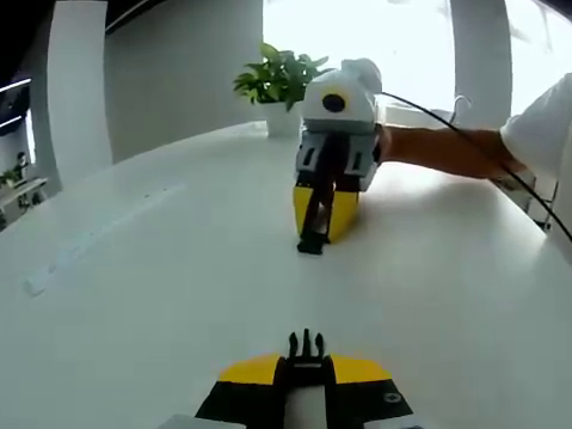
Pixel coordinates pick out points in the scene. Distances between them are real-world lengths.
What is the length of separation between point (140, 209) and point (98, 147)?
232.5 cm

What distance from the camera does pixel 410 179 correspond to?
397 millimetres

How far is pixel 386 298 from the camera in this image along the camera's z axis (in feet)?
0.524

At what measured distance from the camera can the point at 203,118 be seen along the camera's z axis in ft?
7.293

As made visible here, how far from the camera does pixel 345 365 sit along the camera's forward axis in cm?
8.7

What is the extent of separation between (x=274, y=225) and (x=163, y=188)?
26.8 cm

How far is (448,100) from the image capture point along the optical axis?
1.708 metres

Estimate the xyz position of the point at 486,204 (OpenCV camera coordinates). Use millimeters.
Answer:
(306, -24, 302)

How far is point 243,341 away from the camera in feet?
0.444

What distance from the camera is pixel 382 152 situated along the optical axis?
0.287 m

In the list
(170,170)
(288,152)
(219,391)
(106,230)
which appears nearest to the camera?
(219,391)

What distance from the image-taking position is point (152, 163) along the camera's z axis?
0.671 m

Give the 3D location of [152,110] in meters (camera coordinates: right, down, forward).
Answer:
(-1.353, -1.083, 2.175)

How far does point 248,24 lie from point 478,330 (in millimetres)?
2544

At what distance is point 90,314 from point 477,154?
0.500 metres

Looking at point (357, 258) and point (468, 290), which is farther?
point (357, 258)

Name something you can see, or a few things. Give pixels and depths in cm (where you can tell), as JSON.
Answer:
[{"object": "cable", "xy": [548, 209]}, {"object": "long pale strip", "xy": [102, 233], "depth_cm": 27.8}, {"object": "white table", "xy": [118, 345], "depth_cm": 12.6}, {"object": "buckle", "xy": [308, 345], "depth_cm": 12.7}, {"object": "potted plant", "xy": [281, 74], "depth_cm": 77.6}]

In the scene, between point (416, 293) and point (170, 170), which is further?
point (170, 170)
